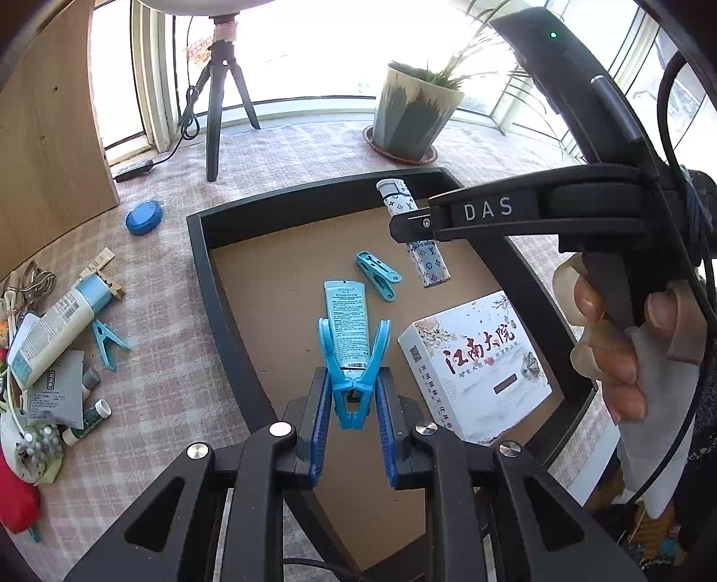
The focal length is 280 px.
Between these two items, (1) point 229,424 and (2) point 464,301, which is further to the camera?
(2) point 464,301

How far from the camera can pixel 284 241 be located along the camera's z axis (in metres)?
0.272

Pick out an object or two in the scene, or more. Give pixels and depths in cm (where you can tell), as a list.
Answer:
- white printed box (477, 366): 20.6 cm
- turquoise tube (347, 323): 23.1 cm
- light blue clothes peg (352, 381)

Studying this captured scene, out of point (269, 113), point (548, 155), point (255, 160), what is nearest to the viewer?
point (255, 160)

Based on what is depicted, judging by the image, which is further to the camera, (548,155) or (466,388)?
(548,155)

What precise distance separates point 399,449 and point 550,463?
0.684ft

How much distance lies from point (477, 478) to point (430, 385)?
0.149 metres

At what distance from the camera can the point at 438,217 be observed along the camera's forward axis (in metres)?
0.096

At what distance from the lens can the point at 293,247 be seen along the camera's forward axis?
271mm

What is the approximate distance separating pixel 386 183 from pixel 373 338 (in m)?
0.130

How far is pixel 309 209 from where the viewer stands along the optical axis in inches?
10.84

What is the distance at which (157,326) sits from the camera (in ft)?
0.671

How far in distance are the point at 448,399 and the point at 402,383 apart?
0.159 ft

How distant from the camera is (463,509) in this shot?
4.6 cm

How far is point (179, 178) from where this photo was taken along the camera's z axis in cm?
29.3

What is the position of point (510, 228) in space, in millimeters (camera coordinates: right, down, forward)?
(49, -24, 73)

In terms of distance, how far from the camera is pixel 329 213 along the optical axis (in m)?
0.293

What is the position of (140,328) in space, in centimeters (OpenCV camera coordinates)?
(-19.8, 2.3, 19.8)
